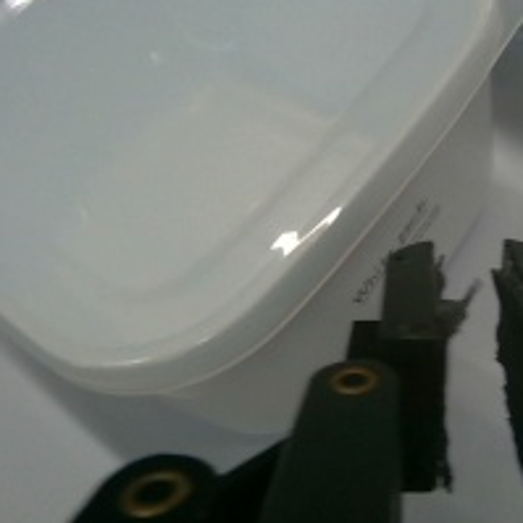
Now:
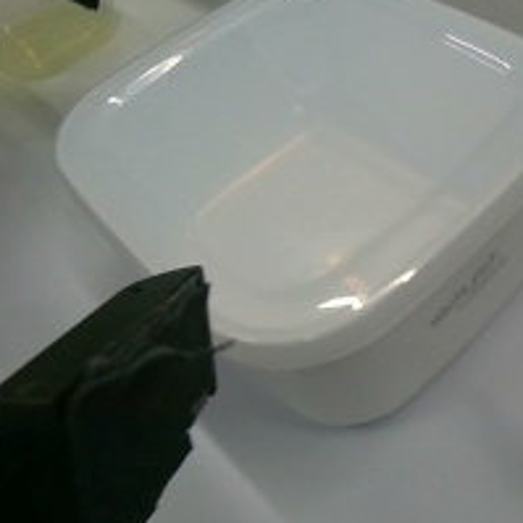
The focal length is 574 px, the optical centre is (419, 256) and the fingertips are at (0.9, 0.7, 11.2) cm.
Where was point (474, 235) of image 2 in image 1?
[387, 181]
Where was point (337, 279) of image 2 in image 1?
[224, 262]
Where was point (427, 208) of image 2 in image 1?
[327, 153]
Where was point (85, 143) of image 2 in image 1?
out of view
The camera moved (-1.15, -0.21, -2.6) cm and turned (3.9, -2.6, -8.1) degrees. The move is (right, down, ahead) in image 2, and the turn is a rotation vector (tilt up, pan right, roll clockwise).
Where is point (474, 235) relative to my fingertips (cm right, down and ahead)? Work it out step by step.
Same point in image 1: (387, 181)
Lens distortion: small
With the camera's turn undone = (387, 181) rotated by (-3.9, 2.6, 8.1) degrees = (421, 218)
Parallax in x = 421 - 474 = -53 px
Pixels from centre = 421 - 419 = 2 px
Depth = (focal length * move right - pixels from centre * move ahead) / parallax = (574 * (-1.15) - 2 * (-2.6)) / (-53) = (-660.1 - (-5.2)) / (-53) = -654.9 / (-53) = 12.4 cm
Right of the camera = (x - centre x) * depth / focal length = (474 - 419) * 12.4 / 574 = 1.2 cm
Down from the camera = (y - centre y) * depth / focal length = (235 - 256) * 12.4 / 574 = -0.5 cm
From the fingertips = (right, down, depth) - fingertips = (1.2, -0.5, 12.4) - (0.9, 0.7, 11.2) = (0.3, -1.2, 1.2) cm
Is that point where the fingertips would close? maybe
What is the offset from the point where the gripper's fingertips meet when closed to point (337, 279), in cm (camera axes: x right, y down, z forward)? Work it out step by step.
Same point in image 1: (224, 262)
Lens distortion: small
With the camera's turn undone = (224, 262) rotated by (-3.9, 2.6, 8.1) degrees = (251, 275)
Parallax in x = 251 - 337 = -86 px
Pixels from centre = 251 - 419 = -168 px
Depth = (focal length * move right - pixels from centre * move ahead) / parallax = (574 * (-1.15) - (-168) * (-2.6)) / (-86) = (-660.1 - 436.8) / (-86) = -1096.9 / (-86) = 12.8 cm
Right of the camera = (x - centre x) * depth / focal length = (337 - 419) * 12.8 / 574 = -1.8 cm
Down from the camera = (y - centre y) * depth / focal length = (279 - 256) * 12.8 / 574 = 0.5 cm
From the fingertips = (right, down, depth) - fingertips = (-1.8, 0.5, 12.8) - (0.9, 0.7, 11.2) = (-2.7, -0.2, 1.6) cm
Is that point where the fingertips would close? no
